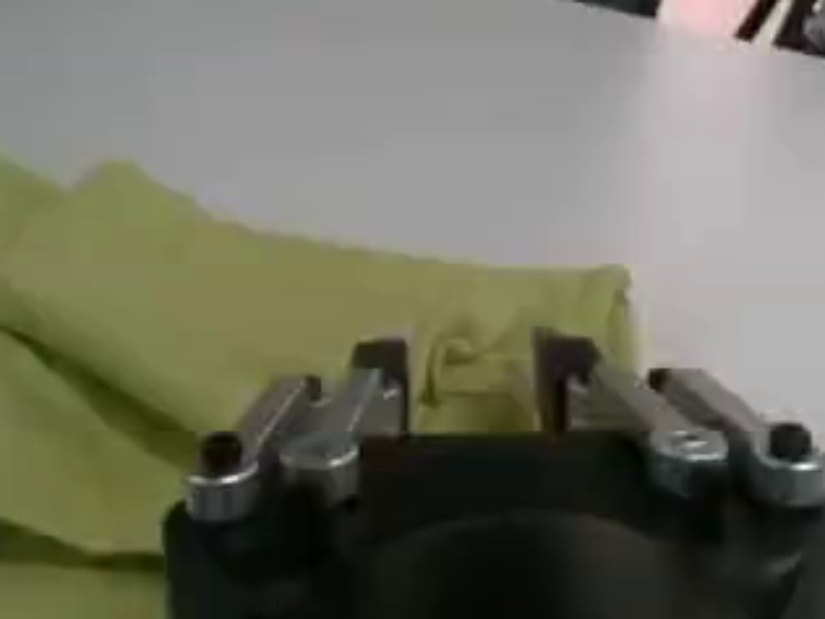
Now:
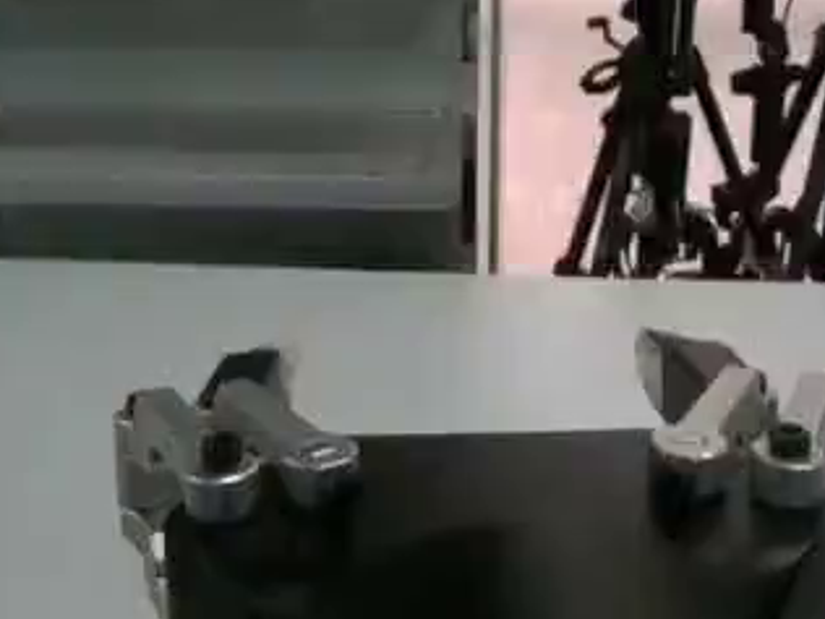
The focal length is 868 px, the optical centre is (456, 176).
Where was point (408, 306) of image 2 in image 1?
[623, 44]
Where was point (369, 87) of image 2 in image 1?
out of view
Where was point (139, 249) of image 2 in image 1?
out of view
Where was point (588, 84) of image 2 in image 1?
out of view
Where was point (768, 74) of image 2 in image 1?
out of view
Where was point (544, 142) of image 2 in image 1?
out of view
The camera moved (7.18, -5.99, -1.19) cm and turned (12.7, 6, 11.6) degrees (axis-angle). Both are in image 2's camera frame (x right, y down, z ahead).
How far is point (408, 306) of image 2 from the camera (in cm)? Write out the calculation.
In image 1: (623, 44)
Lens distortion: small
Corrected for the turn = (623, 44) rotated by (-12.7, -6, -11.6) degrees = (519, 216)
Disparity in x = 519 - 408 = 111 px
Pixels from centre = 519 - 456 = 63 px
Depth = (focal length · move right - pixels from centre · move ahead) / disparity = (868 · 7.18 - 63 · (-1.19)) / 111 = (6232.24 - (-74.97)) / 111 = 6307.21 / 111 = 56.8 cm
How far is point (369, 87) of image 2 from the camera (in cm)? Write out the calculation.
In image 1: out of view, so can't triangulate
Estimated depth ≈ 140.4 cm
